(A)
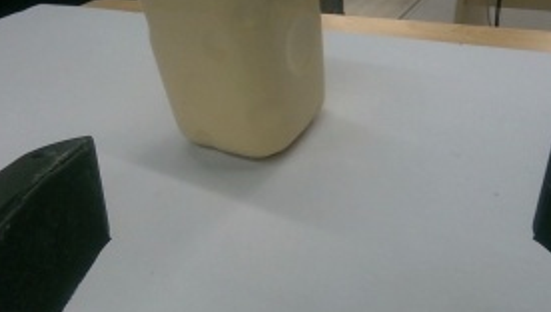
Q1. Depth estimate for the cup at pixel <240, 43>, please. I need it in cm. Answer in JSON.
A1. {"answer_cm": 22.1}

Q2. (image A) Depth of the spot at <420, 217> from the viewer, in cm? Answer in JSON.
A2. {"answer_cm": 21.3}

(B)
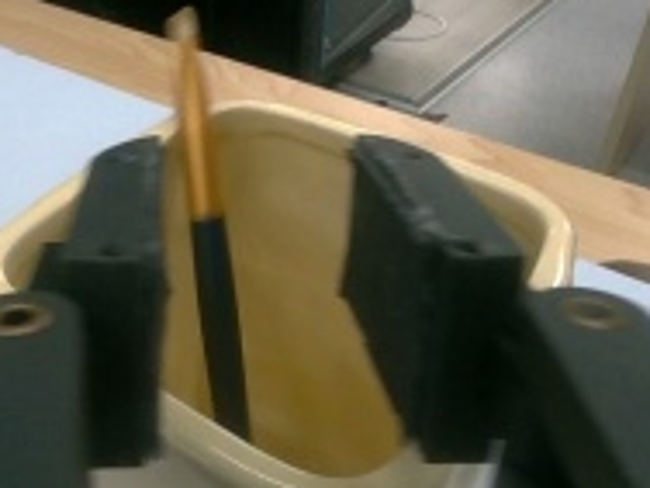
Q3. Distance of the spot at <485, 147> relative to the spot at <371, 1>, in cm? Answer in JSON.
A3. {"answer_cm": 159.3}

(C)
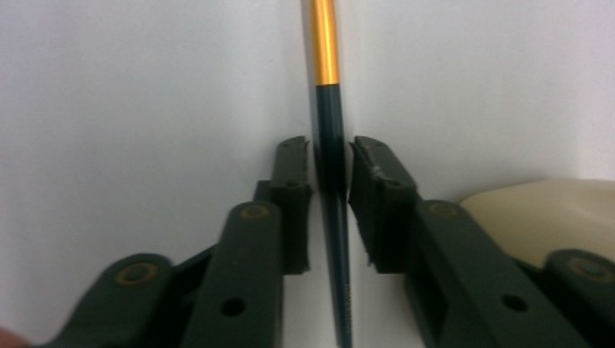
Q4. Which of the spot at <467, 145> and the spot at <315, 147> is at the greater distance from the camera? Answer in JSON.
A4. {"answer": "spot at <467, 145>"}

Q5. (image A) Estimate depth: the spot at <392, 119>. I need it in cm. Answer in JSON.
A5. {"answer_cm": 28.8}

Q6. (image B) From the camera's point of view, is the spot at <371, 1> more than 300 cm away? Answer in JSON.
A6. {"answer": false}

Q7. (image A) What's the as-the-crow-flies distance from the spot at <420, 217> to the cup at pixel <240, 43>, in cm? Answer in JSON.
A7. {"answer_cm": 12.5}

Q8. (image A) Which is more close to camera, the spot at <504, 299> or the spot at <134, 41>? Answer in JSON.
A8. {"answer": "spot at <504, 299>"}

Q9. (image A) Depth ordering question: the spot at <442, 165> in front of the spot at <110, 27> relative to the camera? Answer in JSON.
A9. {"answer": true}

